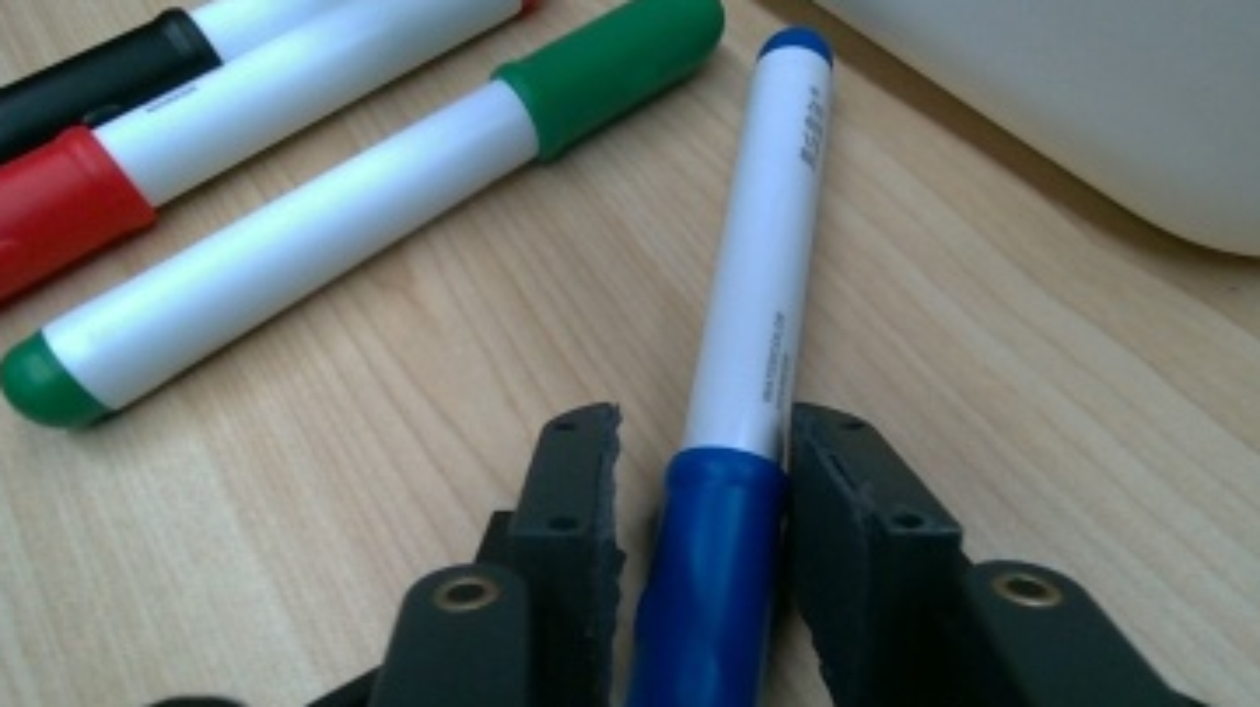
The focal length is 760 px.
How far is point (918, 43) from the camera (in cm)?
13.6
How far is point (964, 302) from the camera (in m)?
0.130
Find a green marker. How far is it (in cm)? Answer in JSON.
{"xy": [113, 351], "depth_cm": 11.1}
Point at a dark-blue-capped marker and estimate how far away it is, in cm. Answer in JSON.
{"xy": [708, 589], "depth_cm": 8.1}
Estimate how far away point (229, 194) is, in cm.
13.8
